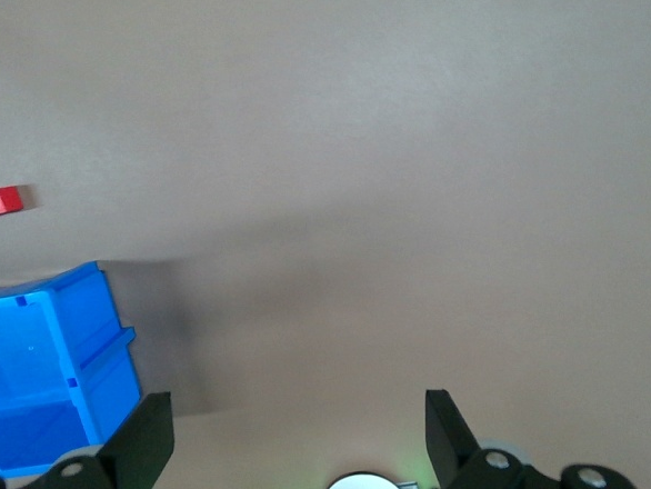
(1) i need the depth for the spot at (147, 211)
Solution: Its depth is about 0.637 m.
(2) Compute the depth of the spot at (158, 52) in camera coordinates.
Solution: 0.584 m, roughly.
(3) Now find how far the spot at (549, 100) is from the spot at (322, 285).
Solution: My estimate is 0.404 m.
(4) Given the spot at (549, 100) and the spot at (0, 370), return the one closer to the camera.
Solution: That's the spot at (549, 100).
